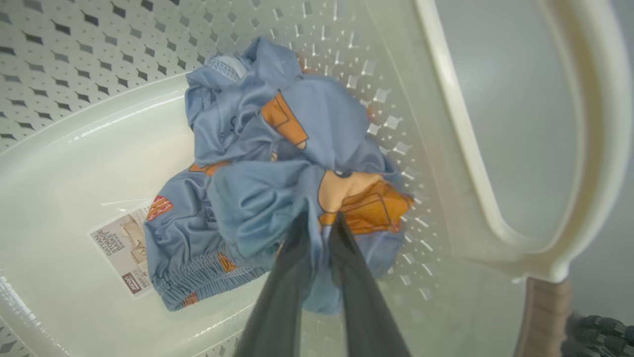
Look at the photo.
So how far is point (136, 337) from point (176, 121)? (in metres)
0.157 m.
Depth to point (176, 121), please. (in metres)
0.174 m.
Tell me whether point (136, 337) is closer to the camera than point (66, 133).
No.
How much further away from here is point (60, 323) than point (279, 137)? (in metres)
0.026 m.
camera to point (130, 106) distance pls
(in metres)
0.159 m.
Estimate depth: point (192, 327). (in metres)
0.180 m.
